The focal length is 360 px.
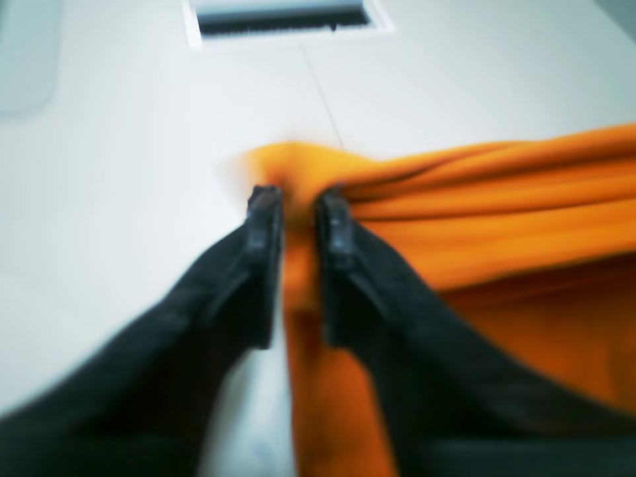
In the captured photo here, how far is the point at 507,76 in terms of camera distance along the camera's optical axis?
0.400m

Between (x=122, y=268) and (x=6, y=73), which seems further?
(x=6, y=73)

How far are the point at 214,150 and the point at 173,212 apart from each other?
0.246ft

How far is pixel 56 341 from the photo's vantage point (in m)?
0.239

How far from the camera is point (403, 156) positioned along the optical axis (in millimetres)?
339

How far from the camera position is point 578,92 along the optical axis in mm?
392

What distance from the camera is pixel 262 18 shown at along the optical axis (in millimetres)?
435

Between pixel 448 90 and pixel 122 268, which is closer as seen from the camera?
pixel 122 268

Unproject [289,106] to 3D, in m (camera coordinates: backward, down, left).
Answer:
(-0.366, -0.133, 0.029)

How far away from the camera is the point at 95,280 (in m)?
0.263

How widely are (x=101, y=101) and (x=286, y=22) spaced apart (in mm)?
232

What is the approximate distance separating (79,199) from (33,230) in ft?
0.136

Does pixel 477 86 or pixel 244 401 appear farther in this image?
pixel 477 86

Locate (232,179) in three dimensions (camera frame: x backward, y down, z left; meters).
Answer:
(-0.317, -0.052, 0.076)

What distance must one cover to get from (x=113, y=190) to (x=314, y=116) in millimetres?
198

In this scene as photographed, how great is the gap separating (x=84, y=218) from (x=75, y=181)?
4.4cm

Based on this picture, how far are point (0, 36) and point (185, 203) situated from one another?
34.8cm

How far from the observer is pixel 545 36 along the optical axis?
1.439 ft

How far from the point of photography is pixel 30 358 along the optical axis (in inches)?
9.17

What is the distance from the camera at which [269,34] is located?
42.1cm

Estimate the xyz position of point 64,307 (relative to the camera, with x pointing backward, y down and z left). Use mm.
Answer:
(-252, 50, 184)
